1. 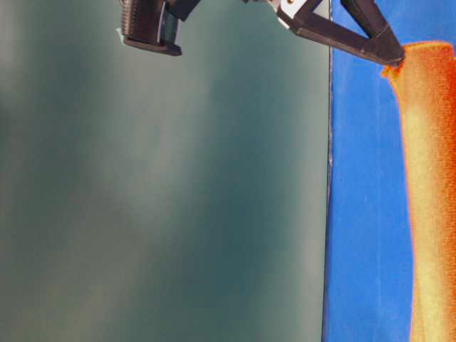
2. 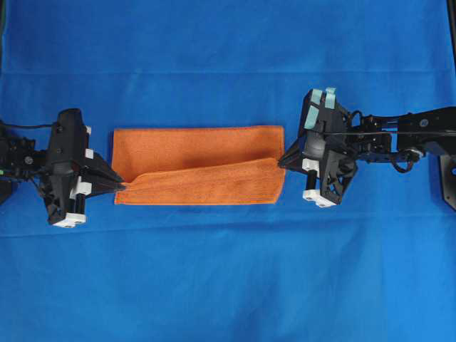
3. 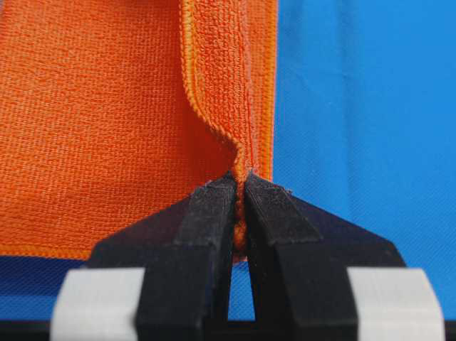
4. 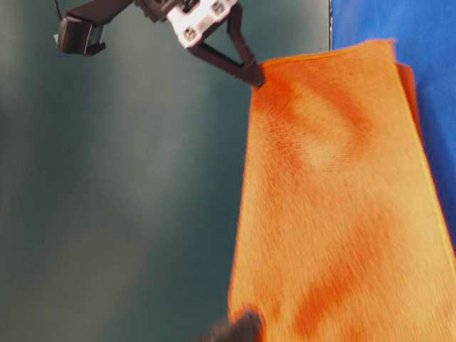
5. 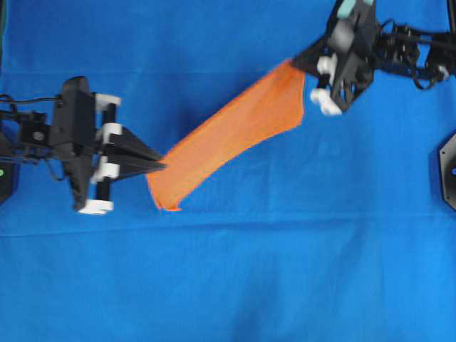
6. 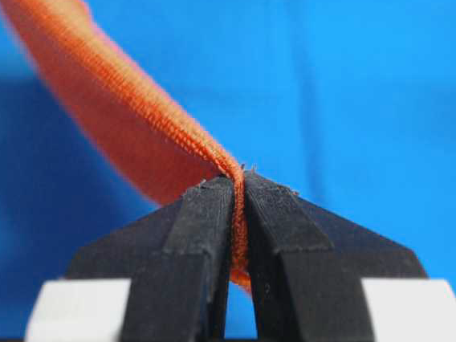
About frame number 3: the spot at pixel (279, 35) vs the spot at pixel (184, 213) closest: The spot at pixel (184, 213).
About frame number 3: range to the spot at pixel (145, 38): 9 inches.
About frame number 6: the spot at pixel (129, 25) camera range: 16 inches.
